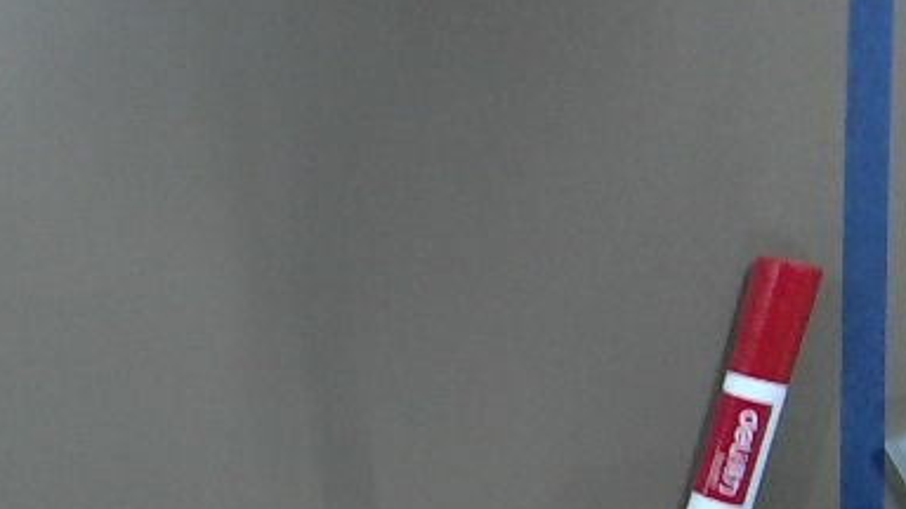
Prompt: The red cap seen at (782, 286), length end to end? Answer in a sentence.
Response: I'd guess 2.9 cm.

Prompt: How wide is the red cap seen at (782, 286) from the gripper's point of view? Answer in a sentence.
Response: I'd say 1.6 cm.

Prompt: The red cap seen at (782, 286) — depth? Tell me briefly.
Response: Close to 26.8 cm.

